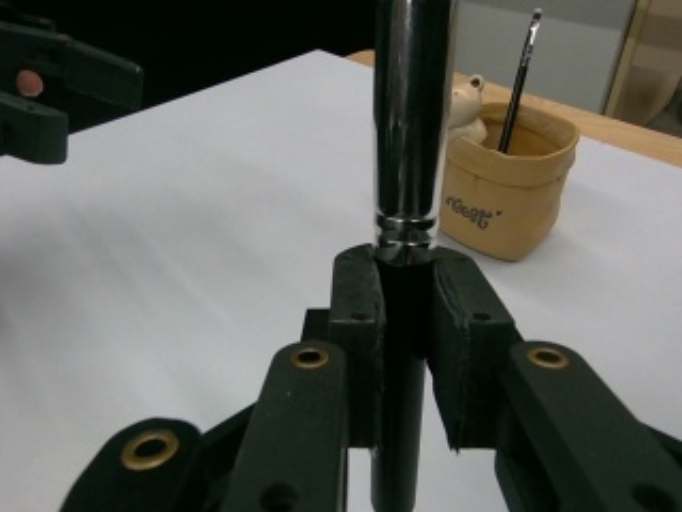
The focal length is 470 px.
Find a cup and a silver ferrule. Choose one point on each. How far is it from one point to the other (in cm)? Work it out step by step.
Cup: at (501, 188), depth ≈ 26.7 cm
Silver ferrule: at (399, 144), depth ≈ 7.3 cm
Gap across the image ≈ 7.9 cm
Depth gap = 26.7 - 7.3 = 19.4 cm
Distance = √(gap across the image² + depth gap²) = √(7.9² + 19.4²) = 20.9 cm
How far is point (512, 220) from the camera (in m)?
0.277
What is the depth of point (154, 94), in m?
1.142
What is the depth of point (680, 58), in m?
1.214
